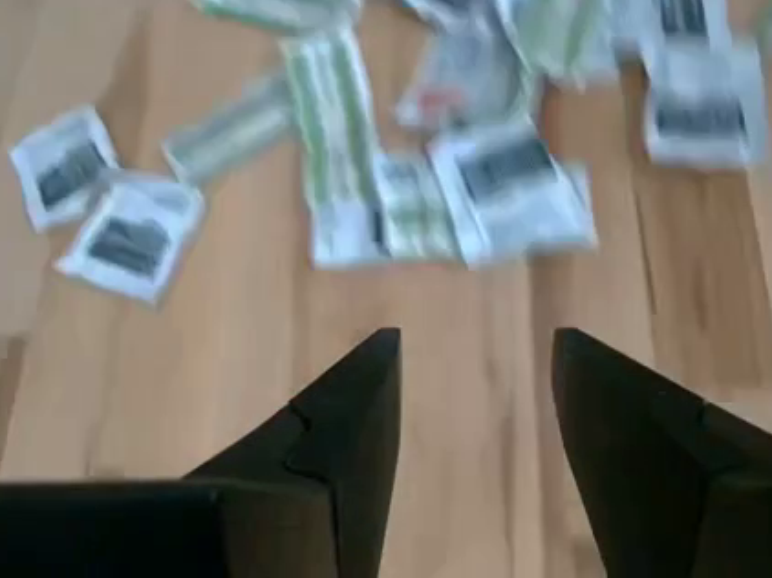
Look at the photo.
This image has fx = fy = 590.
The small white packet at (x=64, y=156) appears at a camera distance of 287 millimeters.
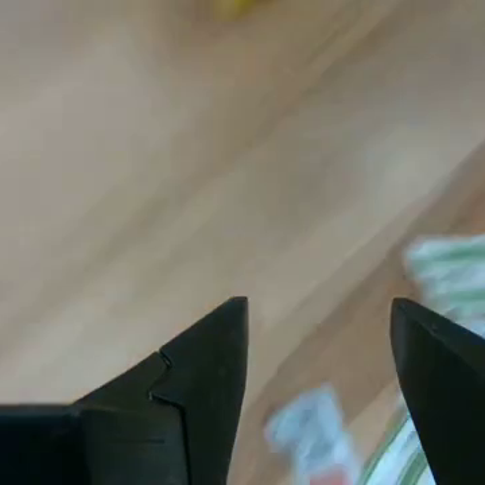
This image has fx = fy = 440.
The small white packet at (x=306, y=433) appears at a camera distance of 191 millimeters.
